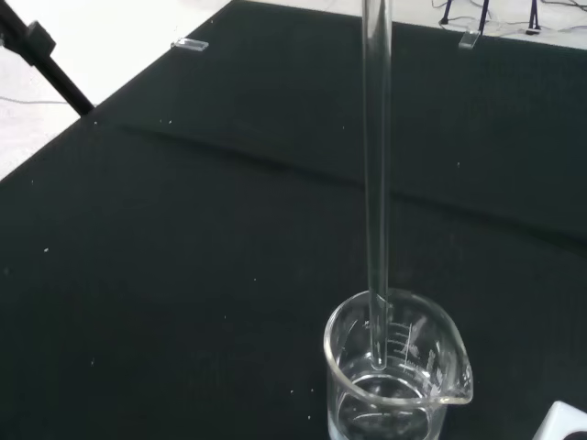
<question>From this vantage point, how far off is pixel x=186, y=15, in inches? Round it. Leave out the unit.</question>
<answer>93</answer>
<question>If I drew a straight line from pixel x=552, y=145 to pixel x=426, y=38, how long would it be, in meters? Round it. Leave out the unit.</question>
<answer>0.24</answer>
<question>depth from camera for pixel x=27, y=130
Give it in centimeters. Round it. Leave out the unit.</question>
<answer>175</answer>
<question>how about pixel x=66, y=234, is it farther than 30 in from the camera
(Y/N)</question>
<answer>N</answer>
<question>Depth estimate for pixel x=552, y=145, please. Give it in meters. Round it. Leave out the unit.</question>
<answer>0.54</answer>
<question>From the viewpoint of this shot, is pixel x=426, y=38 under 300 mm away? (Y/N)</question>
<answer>N</answer>
